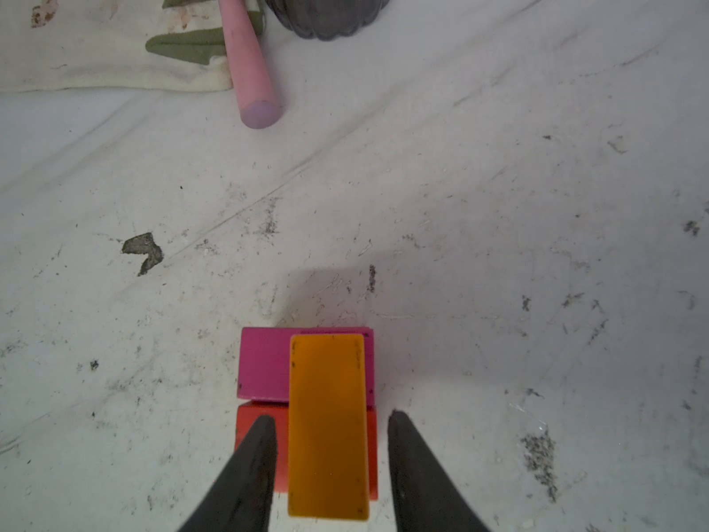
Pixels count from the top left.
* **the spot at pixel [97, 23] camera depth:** 221 mm.
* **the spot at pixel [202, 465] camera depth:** 163 mm.
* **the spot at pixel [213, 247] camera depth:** 188 mm.
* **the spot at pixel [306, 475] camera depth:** 110 mm.
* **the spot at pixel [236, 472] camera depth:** 69 mm.
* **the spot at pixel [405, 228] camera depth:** 185 mm.
